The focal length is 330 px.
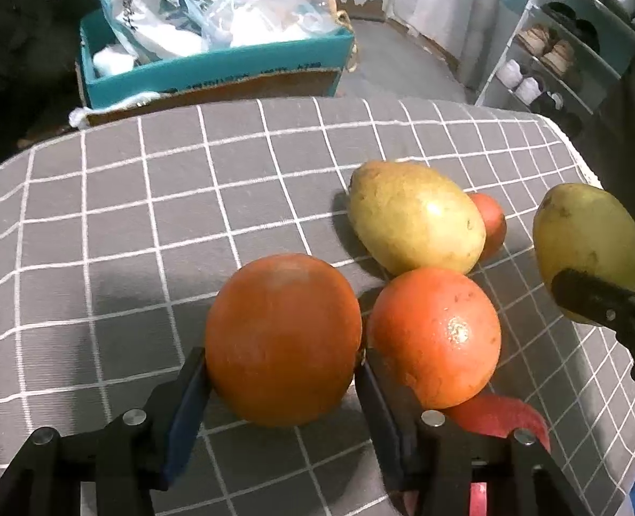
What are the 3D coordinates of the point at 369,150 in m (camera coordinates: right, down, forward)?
(0.038, -0.077, 0.226)

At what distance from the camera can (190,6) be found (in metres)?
0.299

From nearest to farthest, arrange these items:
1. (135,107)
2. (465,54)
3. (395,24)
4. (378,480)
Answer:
(378,480)
(135,107)
(465,54)
(395,24)

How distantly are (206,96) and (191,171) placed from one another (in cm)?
21.2

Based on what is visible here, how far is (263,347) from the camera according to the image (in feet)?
0.285

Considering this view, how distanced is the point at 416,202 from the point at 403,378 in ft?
0.258

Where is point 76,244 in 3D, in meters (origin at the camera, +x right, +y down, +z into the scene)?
(-0.127, -0.008, 0.140)

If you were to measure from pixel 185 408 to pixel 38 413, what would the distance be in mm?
94

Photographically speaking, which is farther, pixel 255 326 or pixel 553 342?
pixel 553 342

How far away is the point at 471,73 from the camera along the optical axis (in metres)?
1.140

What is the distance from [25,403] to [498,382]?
0.261 m

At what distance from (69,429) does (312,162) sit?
206 mm

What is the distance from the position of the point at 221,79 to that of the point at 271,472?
0.378 m

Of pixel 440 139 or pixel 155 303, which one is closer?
pixel 155 303

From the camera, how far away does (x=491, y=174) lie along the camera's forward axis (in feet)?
0.868

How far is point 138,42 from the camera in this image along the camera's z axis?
300 millimetres

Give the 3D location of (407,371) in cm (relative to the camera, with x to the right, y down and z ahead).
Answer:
(3.7, 4.5, 12.4)

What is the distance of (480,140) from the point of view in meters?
0.269

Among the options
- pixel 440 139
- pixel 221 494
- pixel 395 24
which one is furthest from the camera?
pixel 395 24

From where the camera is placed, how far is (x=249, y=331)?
0.088 metres

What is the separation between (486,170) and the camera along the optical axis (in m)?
0.264

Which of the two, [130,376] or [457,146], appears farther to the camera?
[457,146]

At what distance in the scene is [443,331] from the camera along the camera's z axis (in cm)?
11.6
